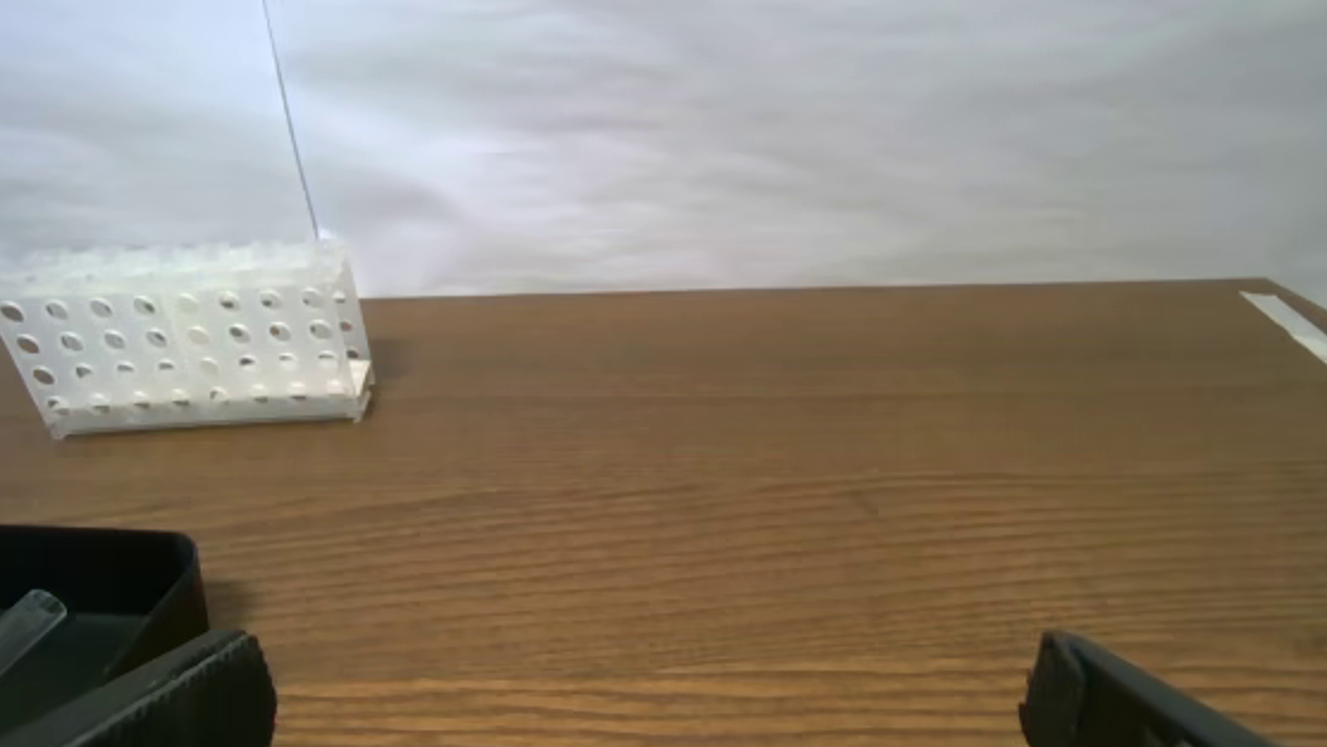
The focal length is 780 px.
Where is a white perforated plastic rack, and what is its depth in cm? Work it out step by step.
Pixel: (196, 335)
Edge pixels: (172, 248), (183, 426)
Apparent span = sqrt((183 - 172)^2 + (426 - 248)^2) = 178 px
Real span: about 10.2 cm
Distance = focal length * real span / apparent span = 780 * 10.2 / 178 = 44.7 cm
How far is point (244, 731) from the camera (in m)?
0.095
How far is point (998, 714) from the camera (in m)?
0.293
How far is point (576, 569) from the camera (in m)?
0.359
